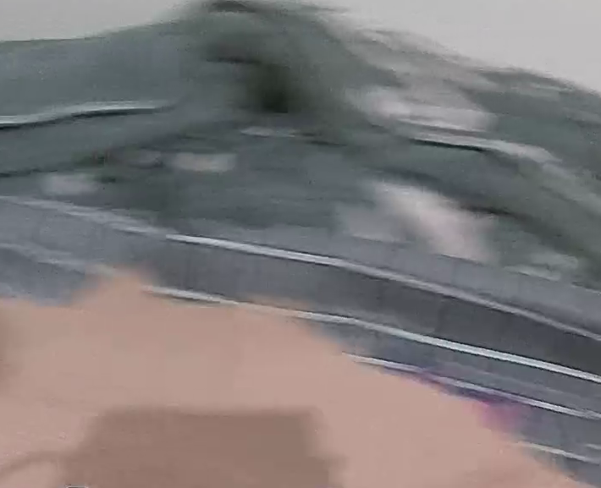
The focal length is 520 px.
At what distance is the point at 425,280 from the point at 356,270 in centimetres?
4.4

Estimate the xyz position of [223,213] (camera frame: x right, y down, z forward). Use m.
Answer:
(-0.052, -0.021, 0.359)

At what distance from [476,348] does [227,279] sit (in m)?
0.171

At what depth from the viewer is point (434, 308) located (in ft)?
1.083

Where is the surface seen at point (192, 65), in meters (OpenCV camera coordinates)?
(-0.077, -0.143, 0.388)

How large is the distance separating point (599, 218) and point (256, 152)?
10.00 inches

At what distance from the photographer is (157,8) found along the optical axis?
2.463 feet

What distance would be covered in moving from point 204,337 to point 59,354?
8.2 cm

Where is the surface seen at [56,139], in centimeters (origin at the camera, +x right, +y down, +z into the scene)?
(-19.2, -9.4, 38.9)

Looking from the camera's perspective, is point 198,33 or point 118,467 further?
point 198,33

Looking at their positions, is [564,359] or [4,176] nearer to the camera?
[564,359]

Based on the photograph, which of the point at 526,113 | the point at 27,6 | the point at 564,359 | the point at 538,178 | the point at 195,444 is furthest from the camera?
the point at 27,6

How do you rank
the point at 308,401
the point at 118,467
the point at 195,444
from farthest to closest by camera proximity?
the point at 308,401, the point at 195,444, the point at 118,467

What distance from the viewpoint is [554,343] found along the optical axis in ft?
1.047

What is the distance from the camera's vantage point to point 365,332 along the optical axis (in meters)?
0.318

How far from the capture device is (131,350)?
0.882 feet

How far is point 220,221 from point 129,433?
177 millimetres

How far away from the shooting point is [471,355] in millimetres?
319

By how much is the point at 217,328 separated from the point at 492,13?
60.6cm

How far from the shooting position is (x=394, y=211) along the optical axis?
35.6 cm

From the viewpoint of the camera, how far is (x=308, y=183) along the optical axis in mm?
362

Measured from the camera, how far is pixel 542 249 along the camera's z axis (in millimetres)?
348
